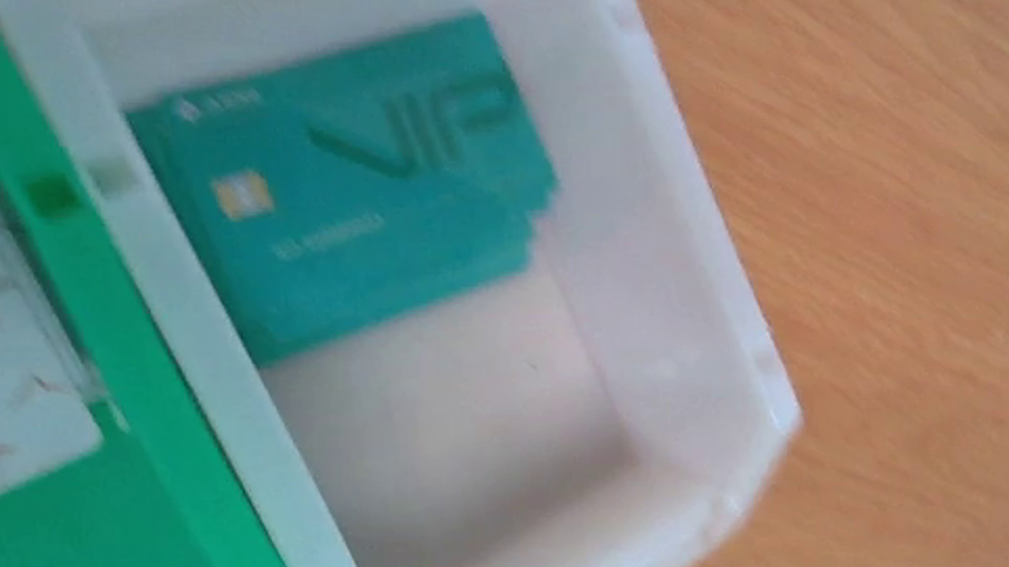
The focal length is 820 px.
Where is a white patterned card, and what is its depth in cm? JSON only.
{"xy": [21, 421], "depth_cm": 17.0}
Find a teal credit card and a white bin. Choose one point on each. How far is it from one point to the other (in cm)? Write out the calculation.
Teal credit card: pixel (348, 189), depth ≈ 20.3 cm
White bin: pixel (532, 446), depth ≈ 25.5 cm
Difference in the image plane ≈ 8.1 cm
Depth difference = 25.5 − 20.3 = 5.2 cm
Distance = √(difference in the image plane² + depth difference²) = √(8.1² + 5.2²) = 9.6 cm
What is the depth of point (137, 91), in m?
0.174
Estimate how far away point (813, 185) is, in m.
0.316
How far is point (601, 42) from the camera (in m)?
0.190
